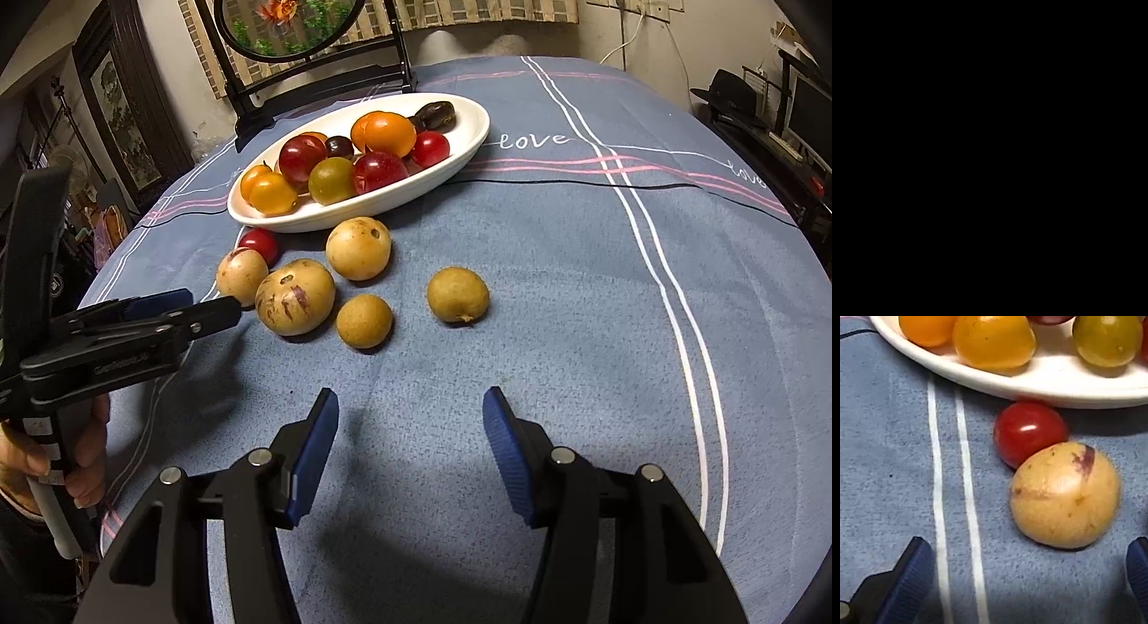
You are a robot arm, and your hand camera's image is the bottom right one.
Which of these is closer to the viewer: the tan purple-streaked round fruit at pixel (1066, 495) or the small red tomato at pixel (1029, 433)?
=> The tan purple-streaked round fruit, it seems.
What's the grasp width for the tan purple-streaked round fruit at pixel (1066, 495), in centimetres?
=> 4.0 centimetres, roughly.
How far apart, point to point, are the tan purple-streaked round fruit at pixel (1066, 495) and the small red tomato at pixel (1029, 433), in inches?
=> Roughly 1.4 inches in a straight line.
